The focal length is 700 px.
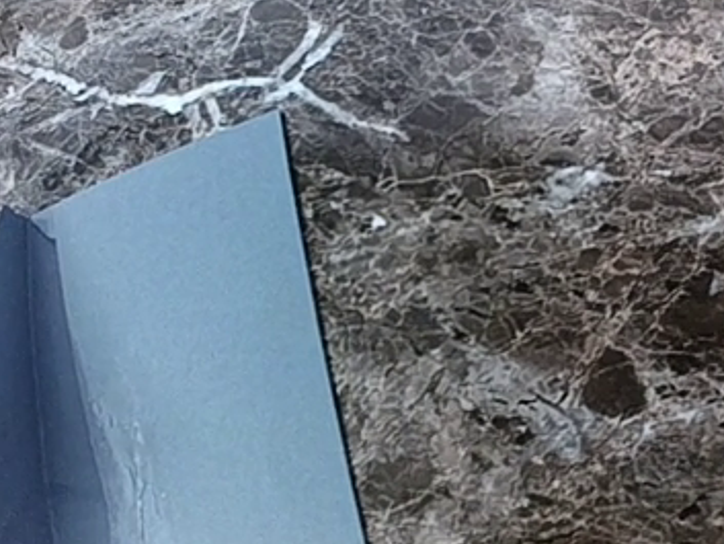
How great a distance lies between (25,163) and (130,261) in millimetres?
82

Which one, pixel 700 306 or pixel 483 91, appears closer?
pixel 700 306

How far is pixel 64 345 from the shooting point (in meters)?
0.22

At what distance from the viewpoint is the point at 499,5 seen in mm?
203

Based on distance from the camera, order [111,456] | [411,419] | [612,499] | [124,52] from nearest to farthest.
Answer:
[612,499] < [411,419] < [111,456] < [124,52]

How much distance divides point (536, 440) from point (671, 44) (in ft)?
0.38

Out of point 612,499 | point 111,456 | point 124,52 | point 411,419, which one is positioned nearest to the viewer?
point 612,499

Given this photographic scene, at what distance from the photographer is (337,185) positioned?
20.6 cm

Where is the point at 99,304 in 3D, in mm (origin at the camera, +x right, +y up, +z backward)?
(-87, -11, -223)

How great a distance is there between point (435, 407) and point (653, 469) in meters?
0.06

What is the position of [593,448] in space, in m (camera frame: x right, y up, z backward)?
(0.056, -0.044, -0.163)

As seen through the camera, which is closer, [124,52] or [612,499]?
[612,499]

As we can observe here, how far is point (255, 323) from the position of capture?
0.20 m

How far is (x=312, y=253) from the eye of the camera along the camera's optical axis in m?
0.20

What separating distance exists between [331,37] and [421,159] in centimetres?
5.6

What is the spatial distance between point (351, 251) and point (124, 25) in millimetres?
144

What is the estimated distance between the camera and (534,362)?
0.569 ft

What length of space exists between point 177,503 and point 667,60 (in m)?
0.19

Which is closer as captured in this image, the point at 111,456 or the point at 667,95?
the point at 667,95

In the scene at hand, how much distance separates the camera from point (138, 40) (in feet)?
0.83

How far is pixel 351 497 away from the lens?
18.0 cm

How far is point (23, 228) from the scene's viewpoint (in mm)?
239

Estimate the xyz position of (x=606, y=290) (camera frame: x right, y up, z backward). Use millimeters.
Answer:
(62, -5, -171)
